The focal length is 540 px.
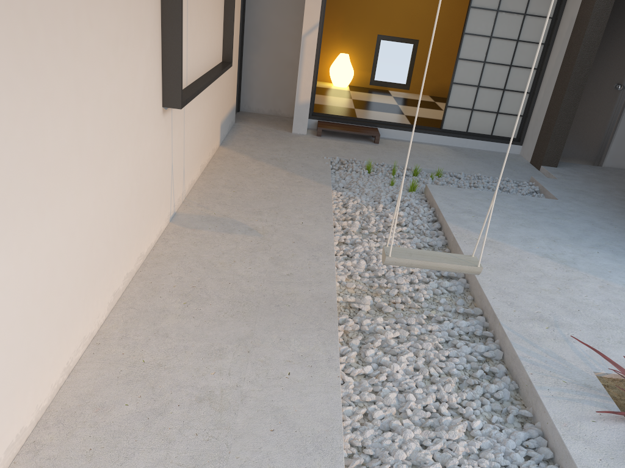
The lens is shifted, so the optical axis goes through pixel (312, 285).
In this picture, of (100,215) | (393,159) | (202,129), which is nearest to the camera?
(100,215)

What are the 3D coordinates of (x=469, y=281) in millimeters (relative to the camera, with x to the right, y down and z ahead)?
(959, -19, 3302)

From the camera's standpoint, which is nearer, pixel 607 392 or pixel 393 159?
pixel 607 392

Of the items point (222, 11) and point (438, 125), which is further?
point (438, 125)

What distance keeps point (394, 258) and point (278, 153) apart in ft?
9.96

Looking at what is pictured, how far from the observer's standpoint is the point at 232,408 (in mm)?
2059

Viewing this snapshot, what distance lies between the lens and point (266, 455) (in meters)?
1.87

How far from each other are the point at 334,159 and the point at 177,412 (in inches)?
148

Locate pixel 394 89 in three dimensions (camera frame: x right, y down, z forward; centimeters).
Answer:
(134, -318, 877)

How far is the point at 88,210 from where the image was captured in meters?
2.12

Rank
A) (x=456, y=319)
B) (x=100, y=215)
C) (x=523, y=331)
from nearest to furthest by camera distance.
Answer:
(x=100, y=215), (x=523, y=331), (x=456, y=319)

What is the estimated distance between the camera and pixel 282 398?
2143mm

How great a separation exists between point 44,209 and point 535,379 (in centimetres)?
205

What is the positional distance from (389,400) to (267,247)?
1433 millimetres

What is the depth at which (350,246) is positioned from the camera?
3584 millimetres

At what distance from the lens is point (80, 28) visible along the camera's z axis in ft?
6.13

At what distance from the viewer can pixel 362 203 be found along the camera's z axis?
4319 mm

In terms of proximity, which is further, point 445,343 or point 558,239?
point 558,239

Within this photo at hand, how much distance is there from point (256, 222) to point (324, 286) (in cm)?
92

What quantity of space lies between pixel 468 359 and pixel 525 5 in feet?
16.0

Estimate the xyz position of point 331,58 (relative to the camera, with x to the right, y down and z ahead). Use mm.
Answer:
(296, -3596, 8559)

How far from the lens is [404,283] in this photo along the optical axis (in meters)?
3.21

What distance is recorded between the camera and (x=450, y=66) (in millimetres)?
8586
